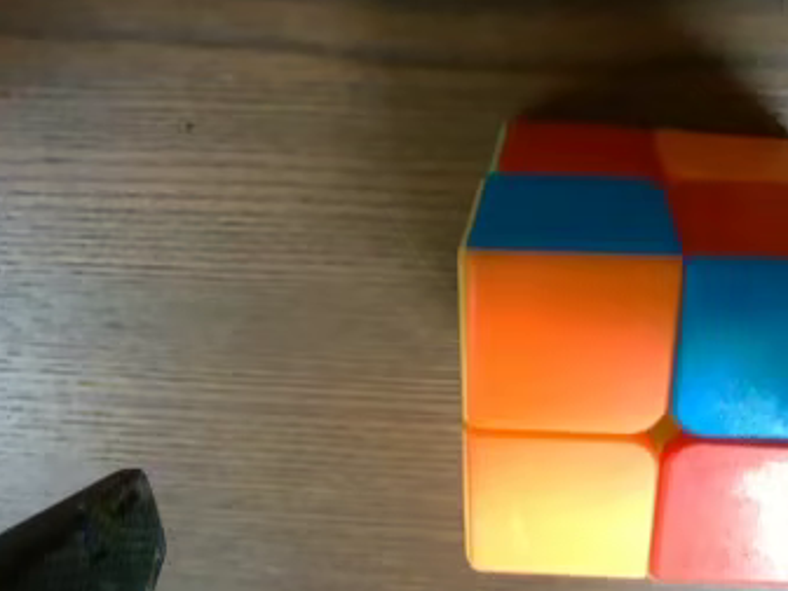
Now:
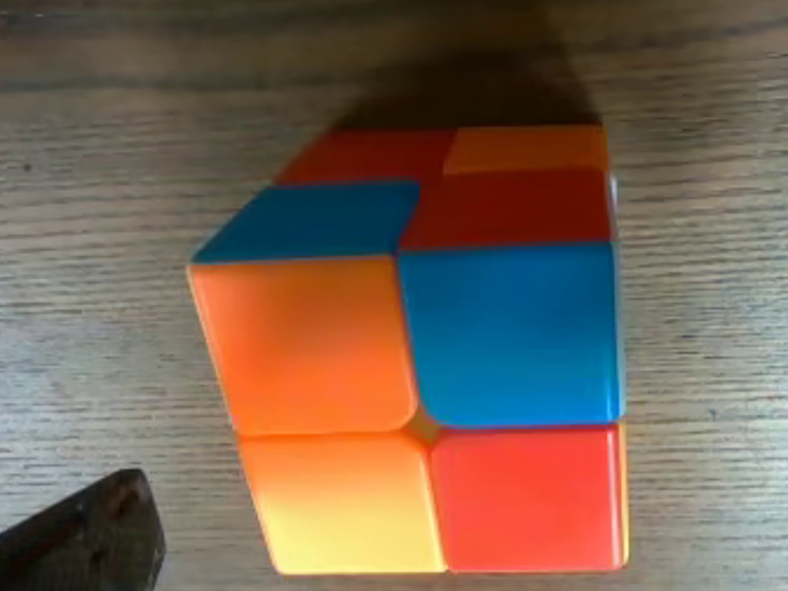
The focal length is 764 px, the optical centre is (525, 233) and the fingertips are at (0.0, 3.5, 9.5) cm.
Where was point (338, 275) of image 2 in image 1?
[624, 273]
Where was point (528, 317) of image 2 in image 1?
out of view
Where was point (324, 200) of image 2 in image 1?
[567, 193]
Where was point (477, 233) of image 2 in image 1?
[756, 242]
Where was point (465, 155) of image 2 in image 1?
[681, 160]
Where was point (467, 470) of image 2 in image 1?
[700, 478]
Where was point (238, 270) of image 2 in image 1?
[519, 259]
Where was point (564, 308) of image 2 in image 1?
out of view
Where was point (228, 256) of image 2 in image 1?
[504, 244]
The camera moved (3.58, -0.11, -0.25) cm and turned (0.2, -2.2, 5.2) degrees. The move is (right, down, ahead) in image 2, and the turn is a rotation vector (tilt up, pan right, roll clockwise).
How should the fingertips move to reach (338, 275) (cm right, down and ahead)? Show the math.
In image 1: (624, 273)
Lens distortion: small
Corrected for the turn = (624, 273) rotated by (-0.2, 2.2, -5.2) degrees = (657, 265)
Disparity in x = 657 - 338 = 319 px
Pixels from centre = 657 - 525 = 132 px
Depth = (focal length * move right - pixels from centre * move ahead) / disparity = (764 * 3.58 - 132 * (-0.25)) / 319 = (2735.12 - (-33)) / 319 = 2768.12 / 319 = 8.7 cm
Right of the camera = (x - centre x) * depth / focal length = (338 - 525) * 8.7 / 764 = -2.1 cm
Down from the camera = (y - centre y) * depth / focal length = (275 - 233) * 8.7 / 764 = 0.5 cm
From the fingertips = (right, down, depth) - fingertips = (-2.1, 0.5, 8.7) - (0.0, 3.5, 9.5) = (-2.1, -3.0, -0.8) cm
Between the fingers? no
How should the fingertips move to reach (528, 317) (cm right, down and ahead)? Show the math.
In image 1: out of view, so can't triangulate
Depth ~ 8.8 cm
Right of the camera = (x - centre x) * depth / focal length = (528 - 525) * 8.8 / 764 = 0.0 cm
Down from the camera = (y - centre y) * depth / focal length = (317 - 233) * 8.8 / 764 = 1.0 cm
From the fingertips = (right, down, depth) - fingertips = (0.0, 1.0, 8.8) - (0.0, 3.5, 9.5) = (0.0, -2.5, -0.7) cm
Between the fingers? no
